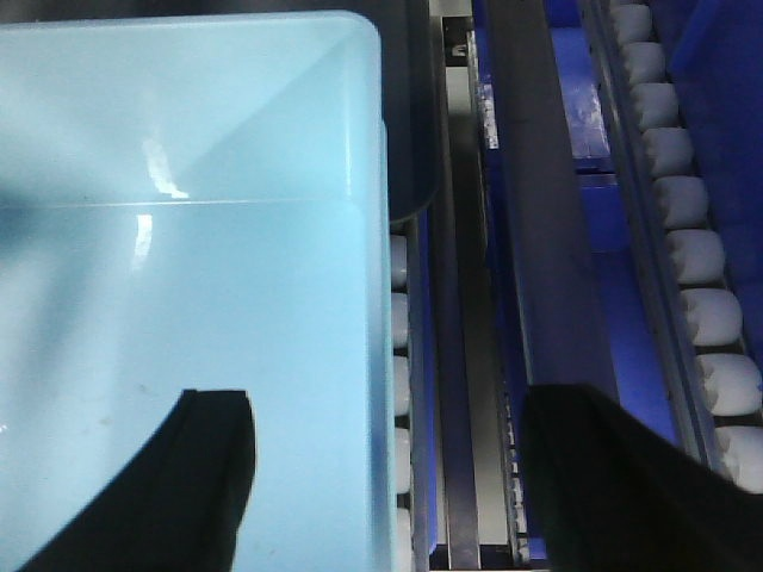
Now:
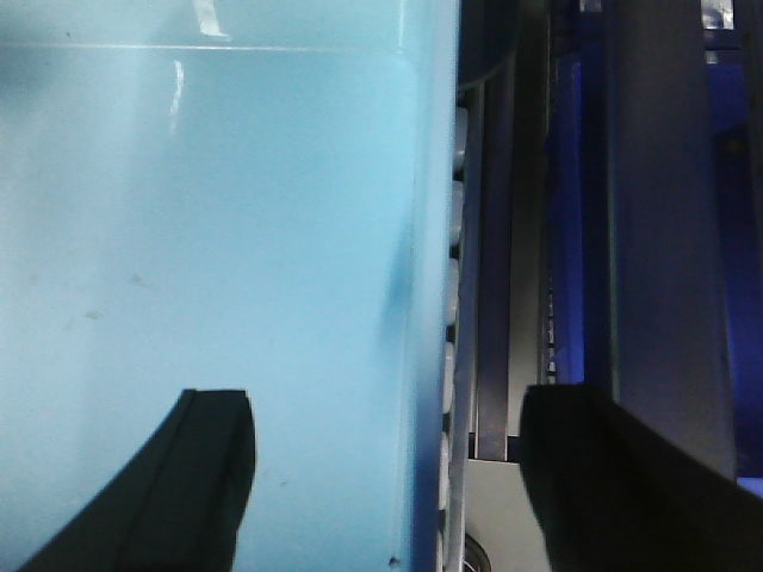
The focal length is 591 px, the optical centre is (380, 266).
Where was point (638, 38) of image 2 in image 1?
[528, 181]
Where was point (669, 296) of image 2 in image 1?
[573, 372]
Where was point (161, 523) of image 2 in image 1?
on the gripper
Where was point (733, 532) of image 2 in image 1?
on the gripper
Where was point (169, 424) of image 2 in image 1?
on the gripper
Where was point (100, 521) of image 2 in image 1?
on the gripper
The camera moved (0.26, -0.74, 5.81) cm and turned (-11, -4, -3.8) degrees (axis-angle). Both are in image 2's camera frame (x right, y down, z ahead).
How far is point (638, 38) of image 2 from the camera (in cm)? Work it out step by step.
In image 1: (528, 181)
Lens distortion: small
Without the rotation = (528, 181) rotated by (11, 4, 3.8) degrees = (591, 70)
Disparity in x = 591 − 638 = -47 px
Pixels from centre = 591 − 380 = 211 px
Depth = (focal length × move right − pixels from centre × move ahead) / disparity = (591 × 0.26 − 211 × 5.81) / (-47) = (153.66 − 1225.91) / (-47) = -1072.25 / (-47) = 22.8 cm
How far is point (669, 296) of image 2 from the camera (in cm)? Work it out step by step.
In image 1: (573, 372)
Lens distortion: small
Without the rotation = (573, 372) rotated by (11, 4, 3.8) degrees = (612, 273)
Disparity in x = 612 − 669 = -57 px
Pixels from centre = 612 − 380 = 232 px
Depth = (focal length × move right − pixels from centre × move ahead) / disparity = (591 × 0.26 − 232 × 5.81) / (-57) = (153.66 − 1347.92) / (-57) = -1194.26 / (-57) = 21.0 cm
